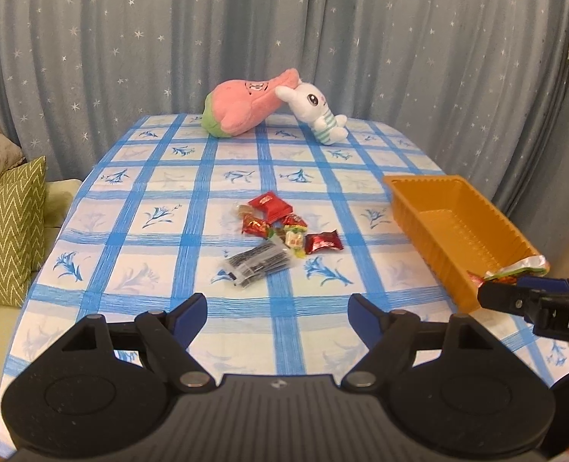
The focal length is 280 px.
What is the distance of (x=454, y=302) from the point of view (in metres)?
0.323

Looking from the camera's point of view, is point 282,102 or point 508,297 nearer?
point 508,297

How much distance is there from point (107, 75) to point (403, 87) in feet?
3.184

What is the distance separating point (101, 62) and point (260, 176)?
0.665 meters

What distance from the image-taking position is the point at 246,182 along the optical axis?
1.590 ft

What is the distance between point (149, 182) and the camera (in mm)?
462

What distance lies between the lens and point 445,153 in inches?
42.30

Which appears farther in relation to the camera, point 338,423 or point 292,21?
point 292,21

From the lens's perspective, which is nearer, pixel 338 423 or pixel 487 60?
pixel 338 423

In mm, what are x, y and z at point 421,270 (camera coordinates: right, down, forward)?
(196, 56, 370)

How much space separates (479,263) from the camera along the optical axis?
390mm

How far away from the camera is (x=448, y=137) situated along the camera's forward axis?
1021 millimetres

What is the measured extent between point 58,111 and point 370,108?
1.089m

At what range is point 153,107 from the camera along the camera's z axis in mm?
751

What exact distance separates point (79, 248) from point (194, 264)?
180 millimetres

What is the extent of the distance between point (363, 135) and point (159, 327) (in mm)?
758

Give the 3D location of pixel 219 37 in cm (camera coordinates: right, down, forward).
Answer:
(-18.5, -55.8, 66.5)

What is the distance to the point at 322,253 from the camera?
1.242 feet

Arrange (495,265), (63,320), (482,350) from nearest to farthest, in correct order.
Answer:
(482,350), (63,320), (495,265)

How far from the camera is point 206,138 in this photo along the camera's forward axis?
0.616 meters

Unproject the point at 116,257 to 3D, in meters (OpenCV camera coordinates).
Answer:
(-0.222, 0.036, 0.329)

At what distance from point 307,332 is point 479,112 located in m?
1.166

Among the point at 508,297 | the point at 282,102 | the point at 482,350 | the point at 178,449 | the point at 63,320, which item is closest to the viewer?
the point at 178,449
